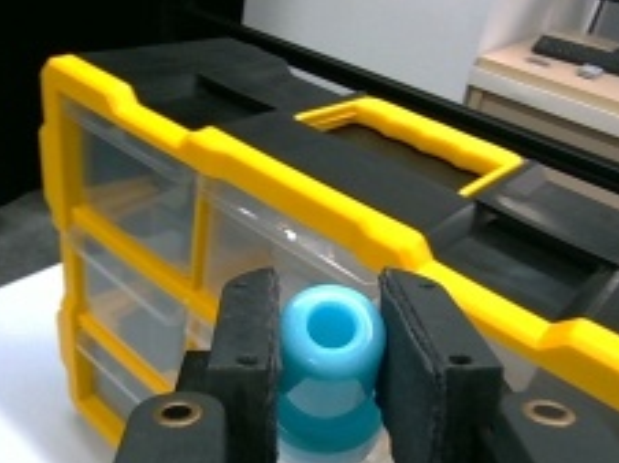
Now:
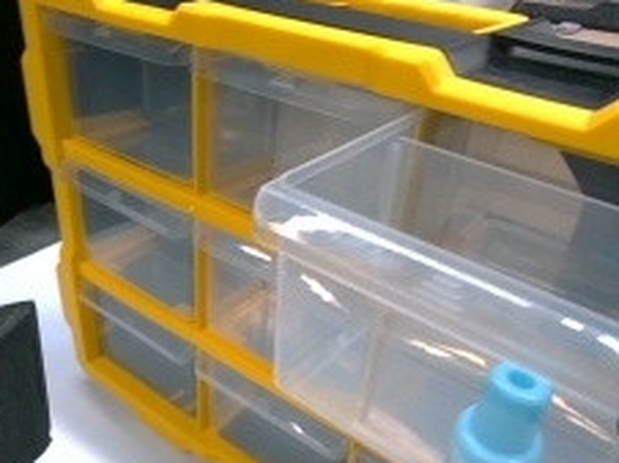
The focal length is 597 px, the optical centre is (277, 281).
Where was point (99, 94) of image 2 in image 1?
[110, 176]
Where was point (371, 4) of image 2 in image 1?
[376, 118]
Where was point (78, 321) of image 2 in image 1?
[73, 366]
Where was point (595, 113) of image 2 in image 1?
[550, 327]
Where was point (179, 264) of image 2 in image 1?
[171, 341]
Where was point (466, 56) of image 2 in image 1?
[449, 228]
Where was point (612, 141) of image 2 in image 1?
[557, 363]
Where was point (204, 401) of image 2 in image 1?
hidden
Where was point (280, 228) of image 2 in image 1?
hidden
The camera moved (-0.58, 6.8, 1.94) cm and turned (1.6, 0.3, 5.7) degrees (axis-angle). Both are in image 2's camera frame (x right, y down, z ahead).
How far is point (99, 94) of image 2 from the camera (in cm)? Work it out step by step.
Match in image 1: (110, 176)
Lens distortion: small
Corrected for the turn = (110, 176) rotated by (-1.6, -0.3, -5.7) degrees = (99, 210)
Parallax in y = 210 - 94 = 116 px
Pixels from centre = 210 - 281 = -71 px
Depth = (focal length * move down - pixels from centre * move ahead) / parallax = (597 * 6.8 - (-71) * 1.94) / 116 = (4059.6 - (-137.74)) / 116 = 4197.34 / 116 = 36.2 cm
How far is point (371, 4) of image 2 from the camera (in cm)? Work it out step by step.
Match in image 1: (376, 118)
Lens distortion: small
Corrected for the turn = (376, 118) rotated by (-1.6, -0.3, -5.7) degrees = (356, 127)
Parallax in y = 127 - 4 = 123 px
Pixels from centre = 127 - 281 = -154 px
Depth = (focal length * move down - pixels from centre * move ahead) / parallax = (597 * 6.8 - (-154) * 1.94) / 123 = (4059.6 - (-298.76)) / 123 = 4358.36 / 123 = 35.4 cm
